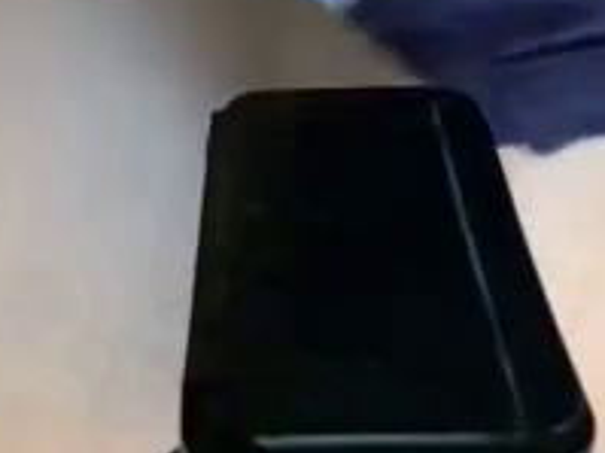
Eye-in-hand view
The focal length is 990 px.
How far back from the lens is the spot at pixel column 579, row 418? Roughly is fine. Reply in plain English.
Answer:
The spot at pixel column 579, row 418 sits about 7 cm away.
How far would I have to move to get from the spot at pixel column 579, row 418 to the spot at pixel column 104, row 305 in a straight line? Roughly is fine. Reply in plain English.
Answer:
They're about 9 cm apart.
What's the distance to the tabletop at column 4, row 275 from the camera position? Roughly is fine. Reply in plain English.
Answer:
Around 14 cm.
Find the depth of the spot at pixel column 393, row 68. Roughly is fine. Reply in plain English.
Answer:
13 cm.
